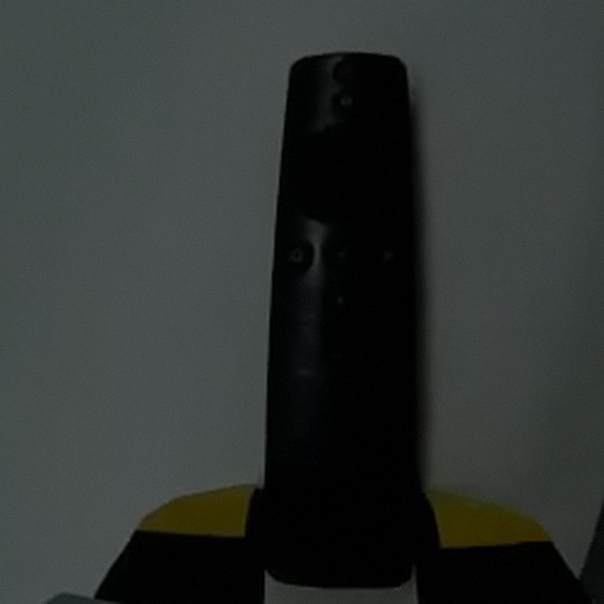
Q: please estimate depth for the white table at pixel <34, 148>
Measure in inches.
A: 6.5 inches
